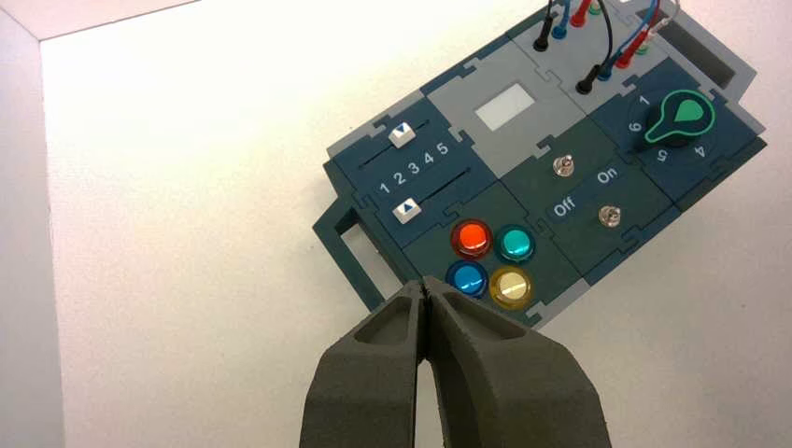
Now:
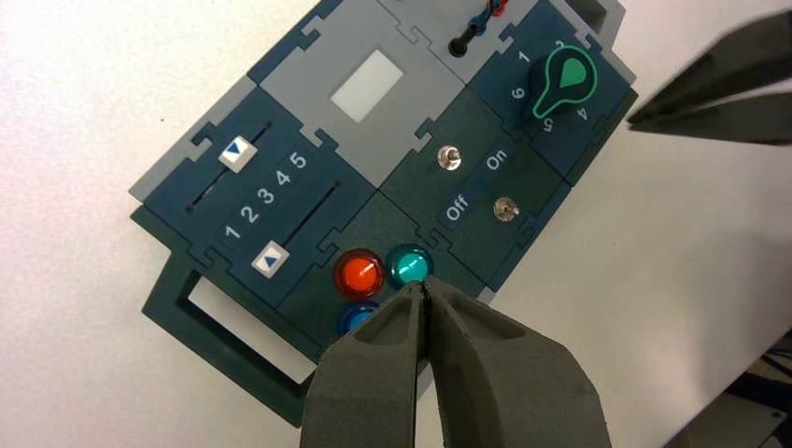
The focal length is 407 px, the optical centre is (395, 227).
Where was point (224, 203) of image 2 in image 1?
[384, 167]
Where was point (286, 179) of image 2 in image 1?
[430, 159]
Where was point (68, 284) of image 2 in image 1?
[262, 224]
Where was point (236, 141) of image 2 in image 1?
[403, 124]
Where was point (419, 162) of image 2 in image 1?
[537, 166]
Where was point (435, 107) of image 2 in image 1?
[557, 128]
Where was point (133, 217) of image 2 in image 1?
[324, 165]
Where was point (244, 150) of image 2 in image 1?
[407, 131]
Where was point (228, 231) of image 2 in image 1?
[382, 186]
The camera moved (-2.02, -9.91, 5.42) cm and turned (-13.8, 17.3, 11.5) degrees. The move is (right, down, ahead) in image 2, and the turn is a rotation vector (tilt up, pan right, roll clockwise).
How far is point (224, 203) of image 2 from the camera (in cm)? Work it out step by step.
Match in image 1: (384, 167)
Lens distortion: small
With the camera's turn undone = (384, 167) rotated by (13.8, -17.3, -11.5) degrees = (226, 71)
Shift in y = 71 − 203 = -132 px
Pixels from centre = 71 − 227 = -156 px
Depth = (focal length × move down − pixels from centre × move ahead) ÷ shift = (407 × (-9.91) − (-156) × 5.42) ÷ (-132) = (-4033.37 − (-845.52)) ÷ (-132) = -3187.85 ÷ (-132) = 24.2 cm
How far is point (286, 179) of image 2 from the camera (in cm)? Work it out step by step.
Match in image 1: (430, 159)
Lens distortion: small
With the camera's turn undone = (430, 159) rotated by (13.8, -17.3, -11.5) degrees = (277, 55)
Shift in y = 55 − 179 = -124 px
Pixels from centre = 55 − 227 = -172 px
Depth = (focal length × move down − pixels from centre × move ahead) ÷ shift = (407 × (-9.91) − (-172) × 5.42) ÷ (-124) = (-4033.37 − (-932.24)) ÷ (-124) = -3101.13 ÷ (-124) = 25.0 cm
